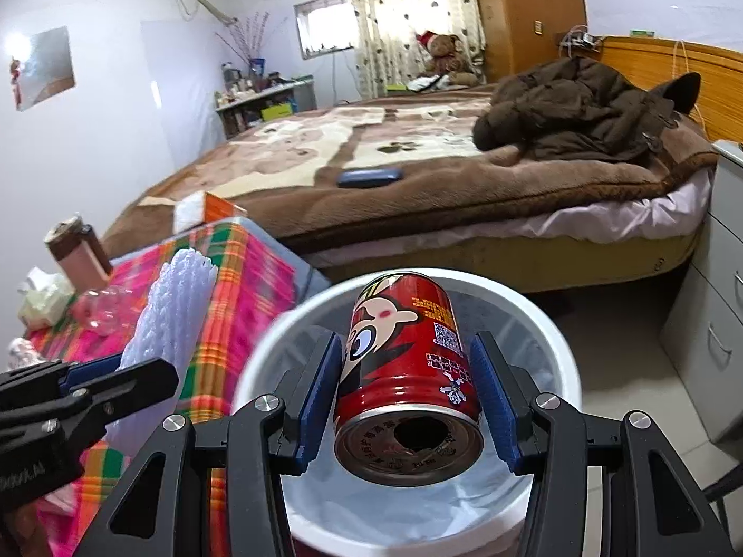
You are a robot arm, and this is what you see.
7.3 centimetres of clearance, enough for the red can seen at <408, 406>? Yes
